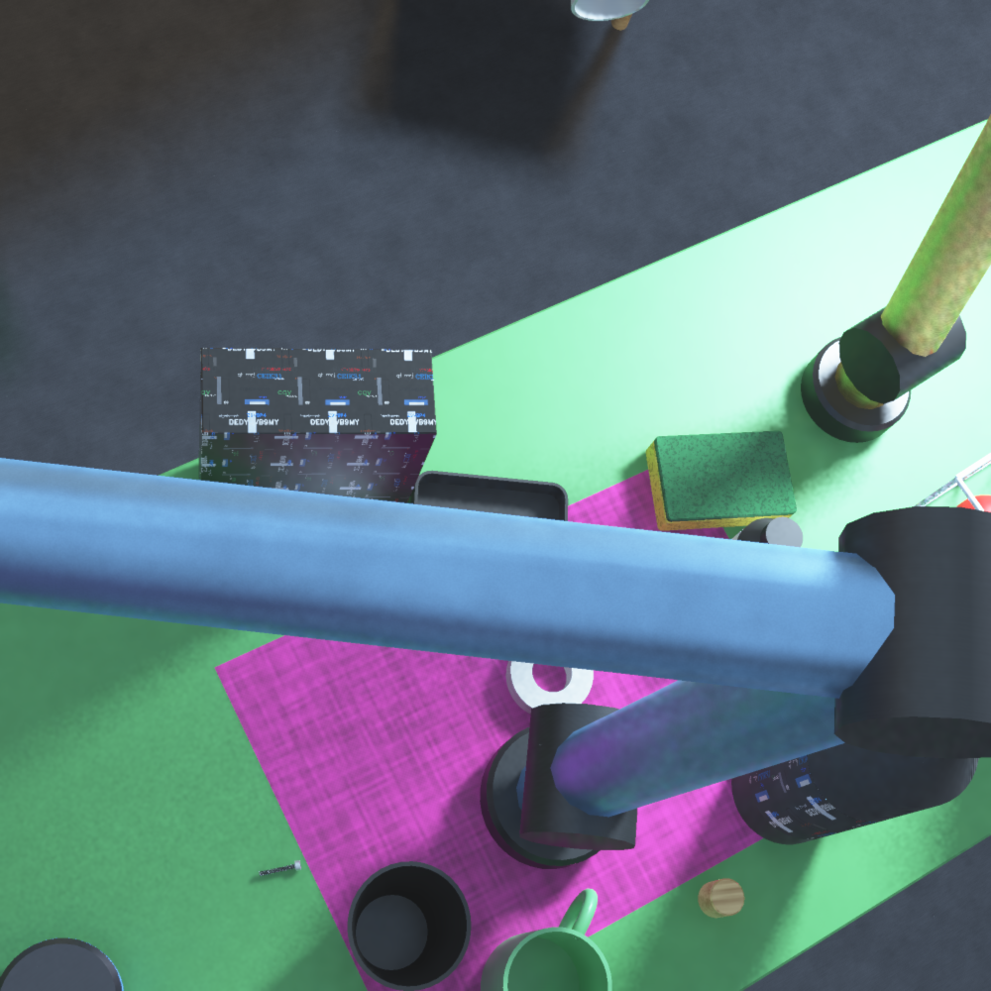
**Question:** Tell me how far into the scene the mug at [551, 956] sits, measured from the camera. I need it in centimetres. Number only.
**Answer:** 111

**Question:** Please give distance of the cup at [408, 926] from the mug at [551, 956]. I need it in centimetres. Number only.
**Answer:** 11

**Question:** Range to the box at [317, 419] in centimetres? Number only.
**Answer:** 98

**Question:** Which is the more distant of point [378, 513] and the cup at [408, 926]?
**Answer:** cup at [408, 926]

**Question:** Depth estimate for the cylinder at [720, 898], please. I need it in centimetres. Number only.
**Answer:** 112

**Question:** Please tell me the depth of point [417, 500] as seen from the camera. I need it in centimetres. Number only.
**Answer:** 121

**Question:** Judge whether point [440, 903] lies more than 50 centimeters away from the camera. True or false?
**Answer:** true

